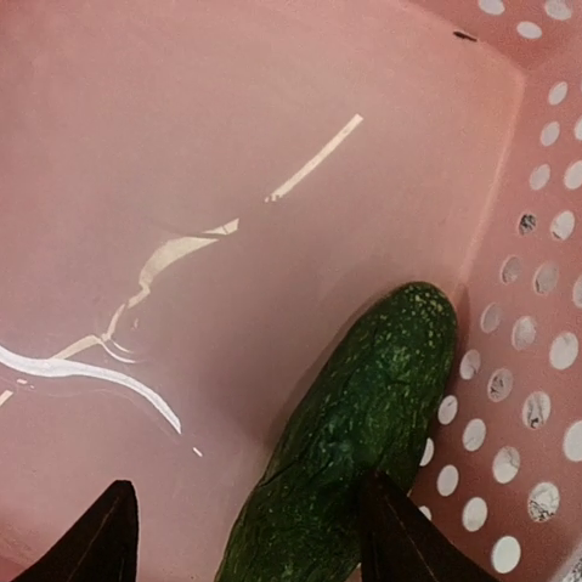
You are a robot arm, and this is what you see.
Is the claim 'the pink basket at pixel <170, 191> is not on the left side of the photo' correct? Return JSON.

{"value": "no"}

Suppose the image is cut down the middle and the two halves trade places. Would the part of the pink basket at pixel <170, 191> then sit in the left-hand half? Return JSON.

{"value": "no"}

